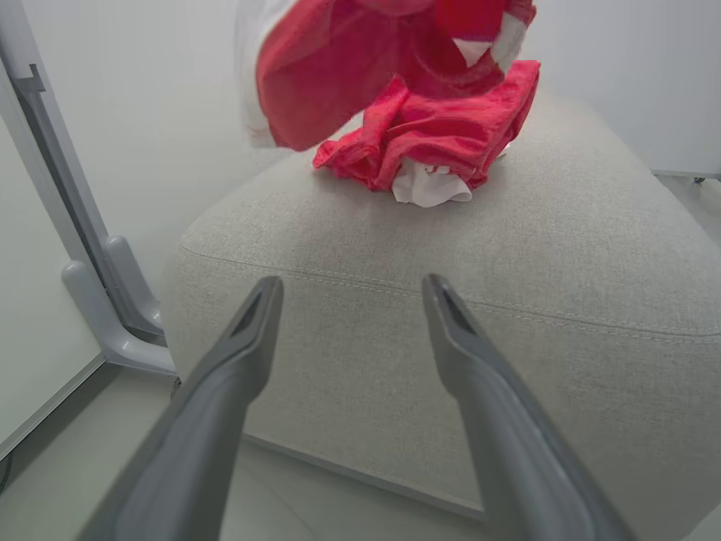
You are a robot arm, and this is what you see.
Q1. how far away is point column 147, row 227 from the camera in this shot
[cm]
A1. The depth is 66.8 cm.

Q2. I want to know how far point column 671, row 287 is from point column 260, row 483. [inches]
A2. They're about 20.5 in apart.

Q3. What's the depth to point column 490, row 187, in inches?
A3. About 14.2 in from the camera.

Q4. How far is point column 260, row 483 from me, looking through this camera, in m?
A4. Maybe 0.507 m.

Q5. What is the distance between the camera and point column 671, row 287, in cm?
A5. 25.3 cm or so.

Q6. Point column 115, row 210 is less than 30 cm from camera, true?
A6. No

